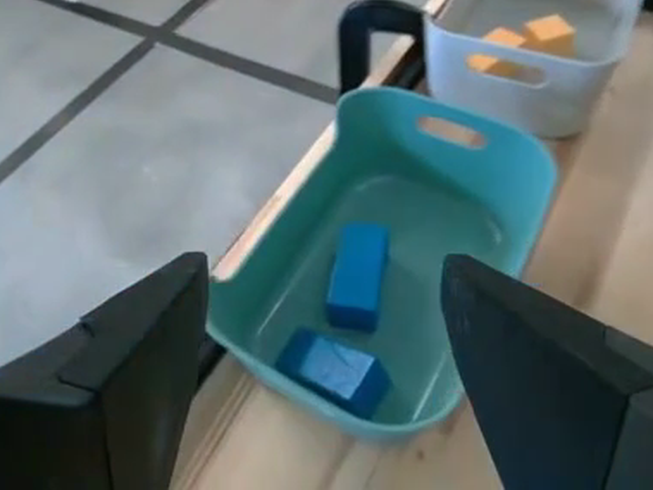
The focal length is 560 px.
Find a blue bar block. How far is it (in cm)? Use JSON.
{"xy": [333, 368], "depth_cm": 31.8}
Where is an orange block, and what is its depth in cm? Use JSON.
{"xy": [550, 33], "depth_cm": 45.2}
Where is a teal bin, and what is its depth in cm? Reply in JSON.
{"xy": [431, 171], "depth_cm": 39.5}
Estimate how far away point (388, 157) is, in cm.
40.6
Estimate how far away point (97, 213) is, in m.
1.529
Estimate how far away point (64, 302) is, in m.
1.364
